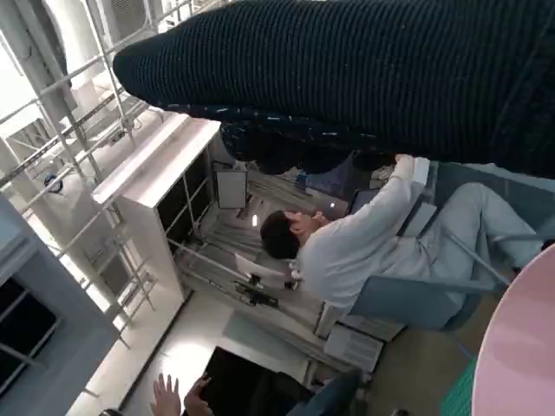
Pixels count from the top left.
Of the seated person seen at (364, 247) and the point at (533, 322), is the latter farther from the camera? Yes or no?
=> no
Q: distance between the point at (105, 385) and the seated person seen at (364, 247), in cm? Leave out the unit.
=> 396.6
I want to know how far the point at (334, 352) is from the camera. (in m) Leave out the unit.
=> 3.890
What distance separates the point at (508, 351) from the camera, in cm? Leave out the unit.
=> 32.1
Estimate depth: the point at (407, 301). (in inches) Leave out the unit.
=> 50.4
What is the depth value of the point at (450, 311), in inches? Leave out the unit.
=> 49.8
